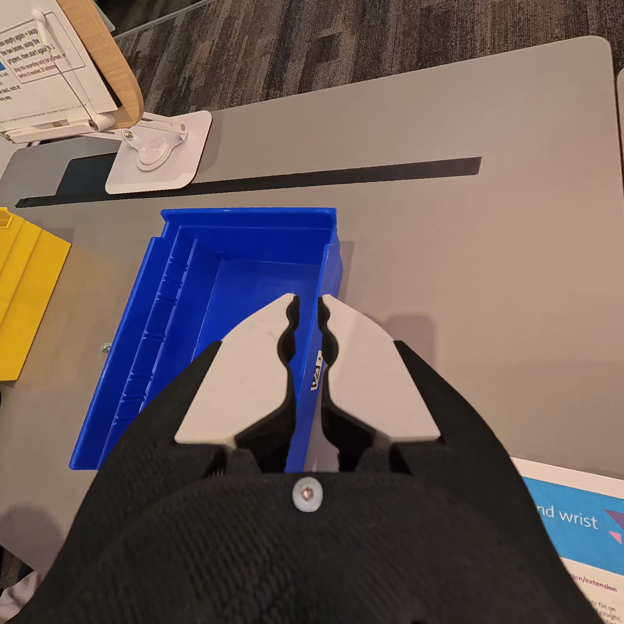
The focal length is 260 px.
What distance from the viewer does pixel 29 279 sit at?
459 millimetres

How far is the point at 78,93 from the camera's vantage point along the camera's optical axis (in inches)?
12.19

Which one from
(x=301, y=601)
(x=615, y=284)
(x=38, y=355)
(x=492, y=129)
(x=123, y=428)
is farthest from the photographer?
(x=38, y=355)

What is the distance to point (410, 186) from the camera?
327mm

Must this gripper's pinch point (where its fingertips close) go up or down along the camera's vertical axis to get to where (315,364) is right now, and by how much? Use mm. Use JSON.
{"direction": "down", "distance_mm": 58}

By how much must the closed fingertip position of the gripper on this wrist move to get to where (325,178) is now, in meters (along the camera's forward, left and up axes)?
(0.225, -0.021, 0.183)

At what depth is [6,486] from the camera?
40.8cm

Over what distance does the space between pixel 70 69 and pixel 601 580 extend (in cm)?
68.4

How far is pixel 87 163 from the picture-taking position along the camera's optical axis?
1.892 feet

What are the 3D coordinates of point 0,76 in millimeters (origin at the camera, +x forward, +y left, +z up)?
(327, 388, 293)

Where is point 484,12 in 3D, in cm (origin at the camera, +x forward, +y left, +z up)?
(121.2, -80.0, 138.8)

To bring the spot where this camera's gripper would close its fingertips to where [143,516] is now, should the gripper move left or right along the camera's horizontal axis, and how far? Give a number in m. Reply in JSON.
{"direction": "left", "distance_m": 0.029}

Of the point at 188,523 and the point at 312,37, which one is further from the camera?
the point at 312,37

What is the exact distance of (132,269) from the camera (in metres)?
0.45

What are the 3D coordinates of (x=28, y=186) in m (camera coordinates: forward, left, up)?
(0.632, 0.686, 0.303)

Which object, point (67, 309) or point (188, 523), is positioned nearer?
point (188, 523)

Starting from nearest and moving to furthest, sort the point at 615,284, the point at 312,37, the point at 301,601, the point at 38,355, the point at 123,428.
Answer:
the point at 301,601 < the point at 615,284 < the point at 123,428 < the point at 38,355 < the point at 312,37

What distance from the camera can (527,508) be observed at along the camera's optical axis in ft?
0.17

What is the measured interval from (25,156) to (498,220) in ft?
3.49

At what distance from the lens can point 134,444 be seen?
6.3 cm

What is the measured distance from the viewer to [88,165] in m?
0.57

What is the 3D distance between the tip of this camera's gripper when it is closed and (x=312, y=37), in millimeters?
2143

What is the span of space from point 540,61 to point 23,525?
0.93 meters

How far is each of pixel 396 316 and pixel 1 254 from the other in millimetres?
617

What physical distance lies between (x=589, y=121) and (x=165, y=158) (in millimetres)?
608

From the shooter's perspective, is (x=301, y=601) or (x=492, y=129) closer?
(x=301, y=601)

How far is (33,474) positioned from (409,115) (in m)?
0.76
